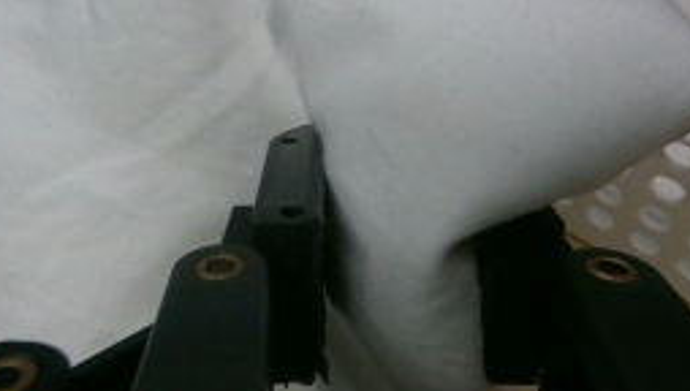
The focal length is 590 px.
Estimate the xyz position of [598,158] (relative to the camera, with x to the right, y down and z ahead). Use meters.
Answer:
(0.031, -0.005, 0.072)

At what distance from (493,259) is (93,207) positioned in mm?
74

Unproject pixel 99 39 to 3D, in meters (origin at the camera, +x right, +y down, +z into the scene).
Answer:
(-0.049, -0.031, 0.113)

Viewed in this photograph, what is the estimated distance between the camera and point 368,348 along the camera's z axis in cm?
9.2

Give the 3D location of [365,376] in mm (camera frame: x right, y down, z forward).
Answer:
(3, 28, 93)

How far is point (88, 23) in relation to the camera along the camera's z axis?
0.114 m

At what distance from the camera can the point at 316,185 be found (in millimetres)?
83

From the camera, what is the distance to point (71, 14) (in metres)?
0.116

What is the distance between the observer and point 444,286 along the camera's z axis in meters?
0.083

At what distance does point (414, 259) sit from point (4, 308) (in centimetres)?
7.7

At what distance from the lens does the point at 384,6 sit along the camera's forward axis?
0.081m

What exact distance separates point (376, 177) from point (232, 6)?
44 mm

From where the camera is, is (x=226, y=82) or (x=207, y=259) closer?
(x=207, y=259)

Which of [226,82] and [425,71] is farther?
[226,82]

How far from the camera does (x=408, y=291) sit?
8.4cm

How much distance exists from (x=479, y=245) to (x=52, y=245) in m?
0.077

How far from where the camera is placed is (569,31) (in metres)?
0.067

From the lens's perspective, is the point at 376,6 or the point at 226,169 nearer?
the point at 376,6

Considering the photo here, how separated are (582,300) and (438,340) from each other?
0.024 metres

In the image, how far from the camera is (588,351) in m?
0.064

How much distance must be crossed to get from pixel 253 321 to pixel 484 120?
37mm
